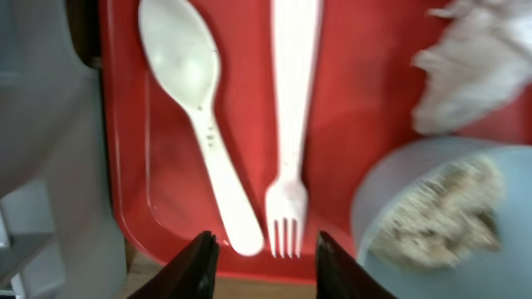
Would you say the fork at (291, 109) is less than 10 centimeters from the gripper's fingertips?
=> Yes
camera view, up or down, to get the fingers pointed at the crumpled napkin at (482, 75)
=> up
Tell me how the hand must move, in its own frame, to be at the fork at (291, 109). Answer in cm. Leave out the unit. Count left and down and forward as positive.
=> [-1.4, -2.7, 7.3]
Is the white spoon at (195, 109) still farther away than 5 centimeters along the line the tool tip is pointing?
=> Yes
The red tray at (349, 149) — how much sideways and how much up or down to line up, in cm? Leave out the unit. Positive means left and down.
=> [-5.1, -0.1]
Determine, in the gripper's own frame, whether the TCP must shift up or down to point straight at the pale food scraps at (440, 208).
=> down
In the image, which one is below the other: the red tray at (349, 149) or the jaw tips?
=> The jaw tips
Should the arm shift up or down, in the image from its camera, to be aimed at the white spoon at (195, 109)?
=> up
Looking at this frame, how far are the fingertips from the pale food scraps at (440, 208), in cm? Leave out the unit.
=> 12.0
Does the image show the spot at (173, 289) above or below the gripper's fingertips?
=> Below
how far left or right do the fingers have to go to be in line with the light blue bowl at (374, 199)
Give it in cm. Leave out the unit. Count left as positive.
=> -5.9
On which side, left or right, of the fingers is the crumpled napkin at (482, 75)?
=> right
